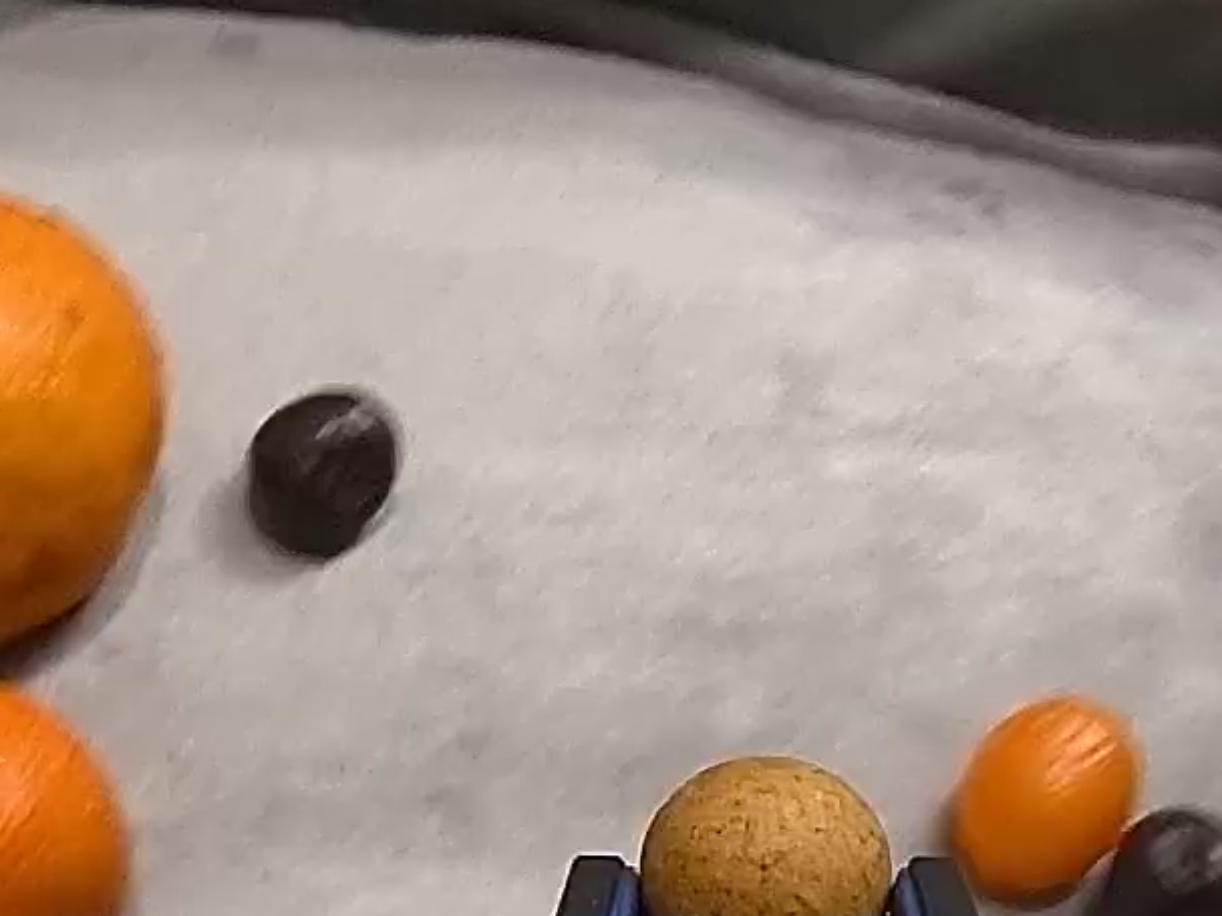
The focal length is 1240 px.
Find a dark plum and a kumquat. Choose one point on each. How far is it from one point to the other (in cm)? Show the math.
Dark plum: pixel (321, 472), depth ≈ 17.1 cm
Kumquat: pixel (1045, 794), depth ≈ 16.0 cm
Gap in the image plane ≈ 11.1 cm
Depth gap = 17.1 - 16.0 = 1.1 cm
Total distance = √(gap in the image plane² + depth gap²) = √(11.1² + 1.1²) = 11.2 cm
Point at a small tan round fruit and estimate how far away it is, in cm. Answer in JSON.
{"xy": [768, 878], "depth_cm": 11.1}
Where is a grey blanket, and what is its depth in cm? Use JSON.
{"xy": [713, 365], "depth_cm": 22.7}
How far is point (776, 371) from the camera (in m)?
0.231
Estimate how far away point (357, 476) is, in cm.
17.5
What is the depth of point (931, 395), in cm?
23.8
